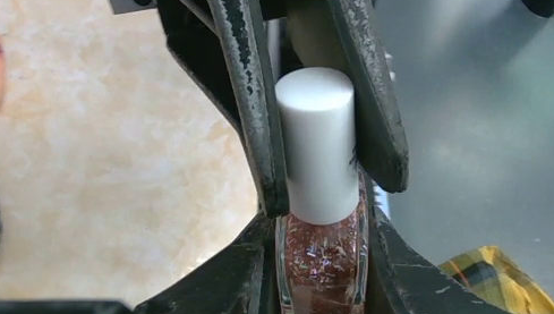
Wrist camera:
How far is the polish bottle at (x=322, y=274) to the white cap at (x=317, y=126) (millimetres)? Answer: about 39 millimetres
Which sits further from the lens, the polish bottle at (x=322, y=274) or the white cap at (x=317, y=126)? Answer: the polish bottle
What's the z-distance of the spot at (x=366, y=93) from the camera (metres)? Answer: about 0.093 metres
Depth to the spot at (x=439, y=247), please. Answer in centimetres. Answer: about 48.2 centimetres
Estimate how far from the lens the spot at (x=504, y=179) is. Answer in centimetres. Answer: about 55.6 centimetres
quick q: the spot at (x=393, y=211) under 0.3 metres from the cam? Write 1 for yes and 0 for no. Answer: 0
